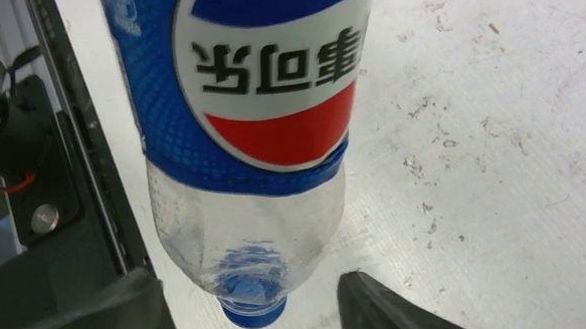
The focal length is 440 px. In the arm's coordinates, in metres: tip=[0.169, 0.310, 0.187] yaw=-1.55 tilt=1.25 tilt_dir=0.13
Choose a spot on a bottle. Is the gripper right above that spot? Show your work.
Bottle: at (239, 54)
Going straight down, the gripper lands at: (247, 278)
Offset right in the picture ≈ 0.026 m
Offset up in the picture ≈ 0.017 m
Picture right, in the arm's axes = (cos(yaw), sin(yaw)) = (cos(-1.55), sin(-1.55)) = (0.021, -1.000)
Picture up, in the arm's axes = (-sin(yaw), cos(yaw)) = (1.000, 0.021)
Move = offset right × picture right + offset up × picture up = 0.026 × (0.021, -1.000) + 0.017 × (1.000, 0.021) = (0.018, -0.026) m
Goal = tip + move = (0.169, 0.310) + (0.018, -0.026) = (0.187, 0.284) m
Distance to move = √(0.018² + (-0.026)²) = 0.032 m
Lined up (within 0.02 m)? 0.032 ≥ 0.02, so no
